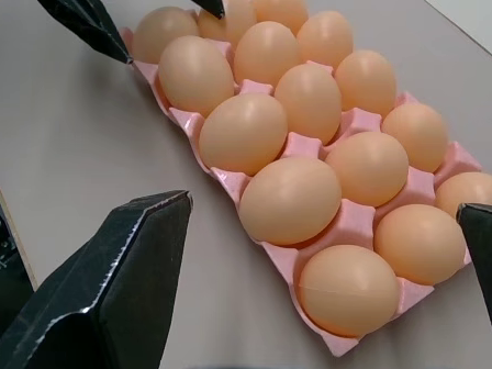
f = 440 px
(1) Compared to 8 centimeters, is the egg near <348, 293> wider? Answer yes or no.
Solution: no
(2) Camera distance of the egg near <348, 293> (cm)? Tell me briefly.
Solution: The estimated depth of the egg near <348, 293> from the camera is 17.6 centimeters.
